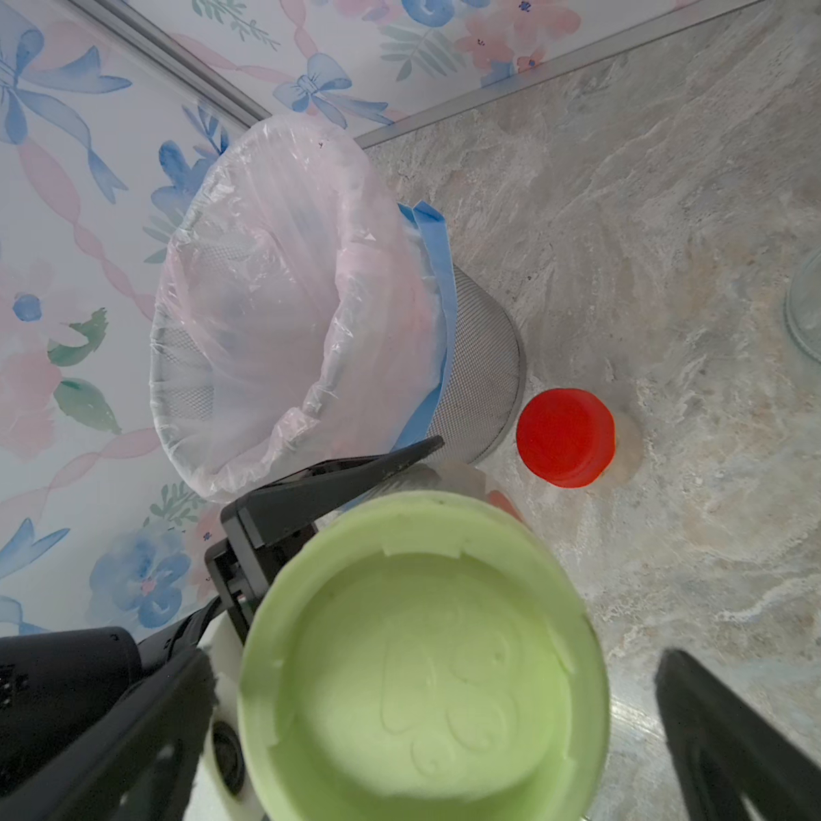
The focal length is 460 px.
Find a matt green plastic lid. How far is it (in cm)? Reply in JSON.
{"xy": [425, 699], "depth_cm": 9.8}
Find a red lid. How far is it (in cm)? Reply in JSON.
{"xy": [567, 423], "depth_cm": 34.0}
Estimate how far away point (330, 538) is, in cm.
9.6
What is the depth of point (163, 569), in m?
0.68
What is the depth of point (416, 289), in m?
0.31
